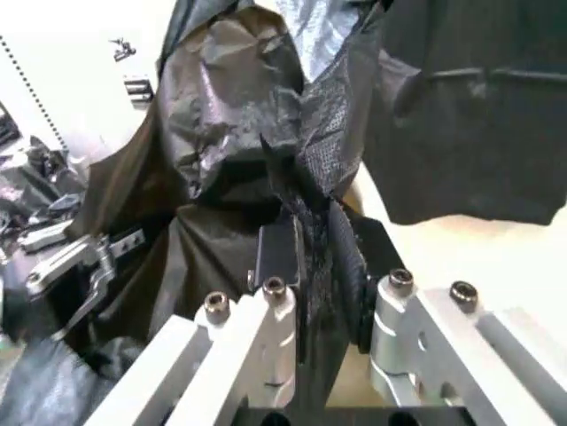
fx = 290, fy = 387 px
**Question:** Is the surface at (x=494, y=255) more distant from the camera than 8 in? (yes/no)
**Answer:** Yes

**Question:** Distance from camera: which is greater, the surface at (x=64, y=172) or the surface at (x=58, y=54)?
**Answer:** surface at (x=58, y=54)

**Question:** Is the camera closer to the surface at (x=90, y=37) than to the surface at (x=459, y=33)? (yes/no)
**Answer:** No

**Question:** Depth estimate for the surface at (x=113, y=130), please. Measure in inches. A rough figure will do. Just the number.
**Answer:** 45

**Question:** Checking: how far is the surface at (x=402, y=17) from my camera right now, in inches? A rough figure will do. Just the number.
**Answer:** 11

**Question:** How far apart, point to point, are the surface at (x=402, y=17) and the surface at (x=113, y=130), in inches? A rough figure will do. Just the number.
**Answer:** 46

